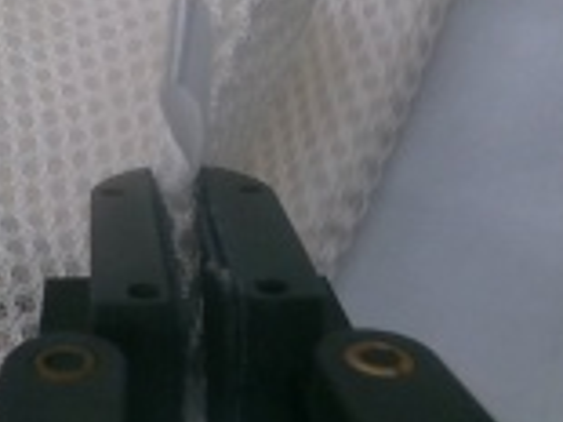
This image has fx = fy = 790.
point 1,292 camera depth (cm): 11
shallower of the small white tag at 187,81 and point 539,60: small white tag at 187,81
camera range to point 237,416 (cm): 8
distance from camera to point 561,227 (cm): 15
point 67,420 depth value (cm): 6
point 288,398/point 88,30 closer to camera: point 288,398
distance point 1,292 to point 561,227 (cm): 10
